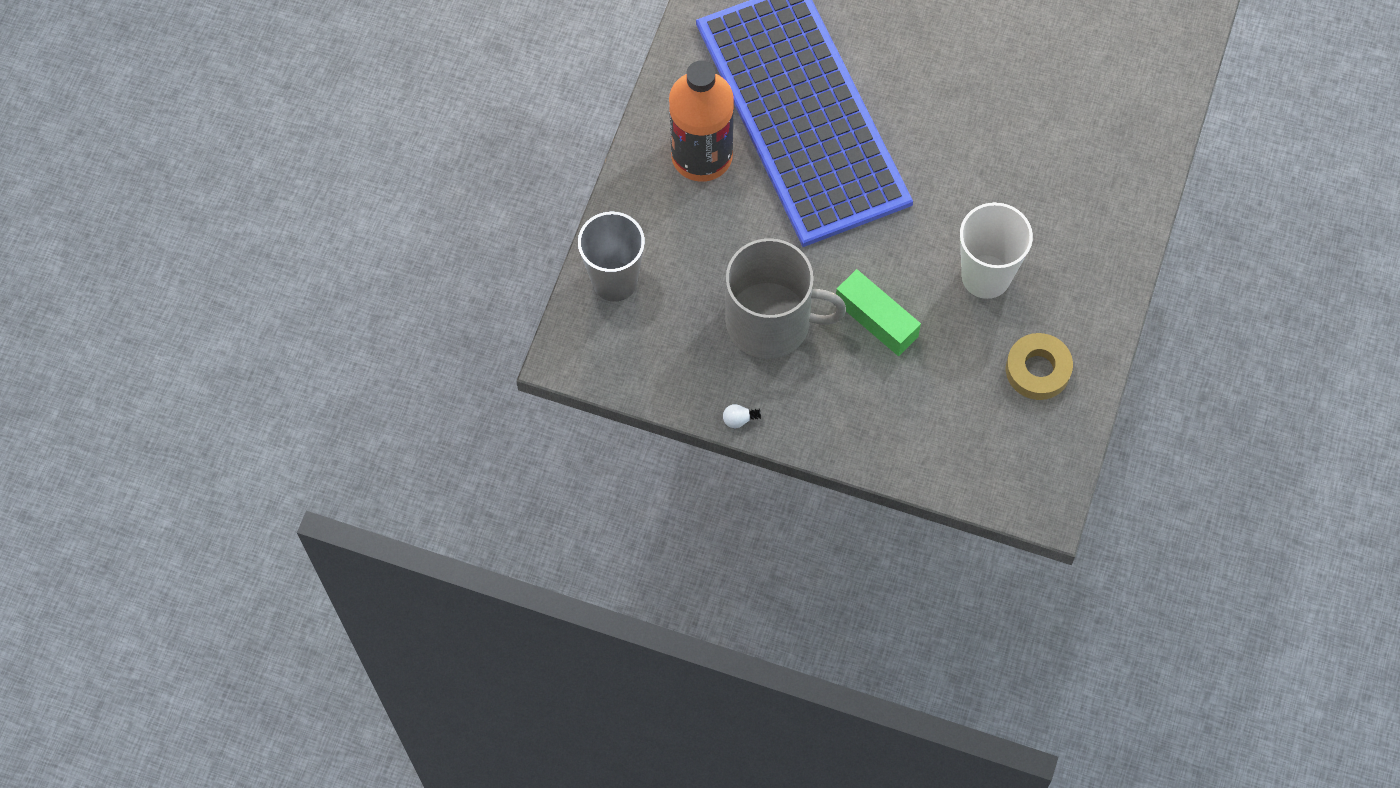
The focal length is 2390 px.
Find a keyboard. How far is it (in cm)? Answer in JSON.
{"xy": [804, 116], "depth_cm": 262.1}
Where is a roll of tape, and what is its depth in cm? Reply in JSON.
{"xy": [1047, 351], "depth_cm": 251.2}
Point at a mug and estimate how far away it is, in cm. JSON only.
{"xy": [773, 299], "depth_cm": 255.2}
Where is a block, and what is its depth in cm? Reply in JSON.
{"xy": [878, 313], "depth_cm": 251.1}
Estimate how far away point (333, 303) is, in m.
3.227
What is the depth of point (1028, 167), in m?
2.614
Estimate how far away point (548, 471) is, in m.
3.133
